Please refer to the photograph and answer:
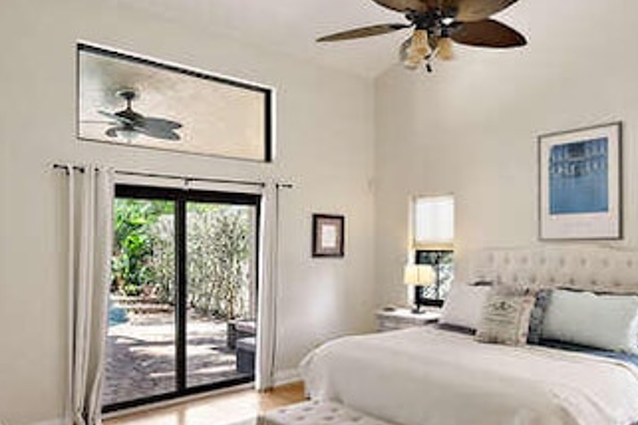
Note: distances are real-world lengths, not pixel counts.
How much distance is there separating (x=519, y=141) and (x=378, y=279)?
2.22 meters

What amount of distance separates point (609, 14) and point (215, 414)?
4449 mm

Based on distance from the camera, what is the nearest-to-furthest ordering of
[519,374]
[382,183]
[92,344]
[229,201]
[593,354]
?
[519,374], [593,354], [92,344], [229,201], [382,183]

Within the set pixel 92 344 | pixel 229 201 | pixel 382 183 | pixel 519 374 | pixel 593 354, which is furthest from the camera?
pixel 382 183

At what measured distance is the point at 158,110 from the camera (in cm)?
470

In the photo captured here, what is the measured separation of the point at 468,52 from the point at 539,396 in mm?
3643

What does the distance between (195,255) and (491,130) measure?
2926 millimetres

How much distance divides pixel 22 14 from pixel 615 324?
4518 mm

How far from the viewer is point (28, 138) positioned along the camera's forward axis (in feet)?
13.4

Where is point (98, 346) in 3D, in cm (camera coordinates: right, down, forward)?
(-166, 105, 421)

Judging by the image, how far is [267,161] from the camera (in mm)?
5292

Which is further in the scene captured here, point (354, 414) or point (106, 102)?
point (106, 102)

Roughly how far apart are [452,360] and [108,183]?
9.55 feet

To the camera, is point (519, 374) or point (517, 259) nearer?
point (519, 374)

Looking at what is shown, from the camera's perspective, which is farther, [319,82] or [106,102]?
[319,82]

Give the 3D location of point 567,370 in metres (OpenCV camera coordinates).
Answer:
(1.33, 0.84, 2.66)

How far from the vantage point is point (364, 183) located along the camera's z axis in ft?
19.8

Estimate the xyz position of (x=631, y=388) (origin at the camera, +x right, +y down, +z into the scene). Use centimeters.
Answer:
(165, 93, 259)

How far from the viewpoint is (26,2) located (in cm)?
412

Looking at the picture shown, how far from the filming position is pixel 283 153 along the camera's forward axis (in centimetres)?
538

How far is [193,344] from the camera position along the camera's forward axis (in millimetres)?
4899

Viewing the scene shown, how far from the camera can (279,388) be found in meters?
5.15

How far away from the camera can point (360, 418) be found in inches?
113
